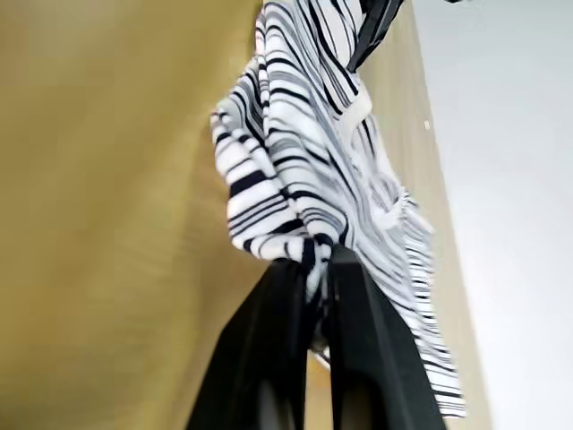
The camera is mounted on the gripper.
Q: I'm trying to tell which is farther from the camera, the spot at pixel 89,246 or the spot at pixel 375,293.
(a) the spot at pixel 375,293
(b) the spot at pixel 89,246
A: b
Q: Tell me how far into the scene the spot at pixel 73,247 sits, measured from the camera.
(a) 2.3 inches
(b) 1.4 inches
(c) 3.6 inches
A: c
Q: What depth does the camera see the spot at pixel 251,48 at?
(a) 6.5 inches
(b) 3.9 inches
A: a
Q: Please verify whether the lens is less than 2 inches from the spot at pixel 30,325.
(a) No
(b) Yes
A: a
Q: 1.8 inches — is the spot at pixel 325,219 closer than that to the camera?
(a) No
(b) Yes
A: a
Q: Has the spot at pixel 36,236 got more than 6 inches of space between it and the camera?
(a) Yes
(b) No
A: b
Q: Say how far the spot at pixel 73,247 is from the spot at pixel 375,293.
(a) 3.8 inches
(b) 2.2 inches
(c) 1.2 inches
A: a
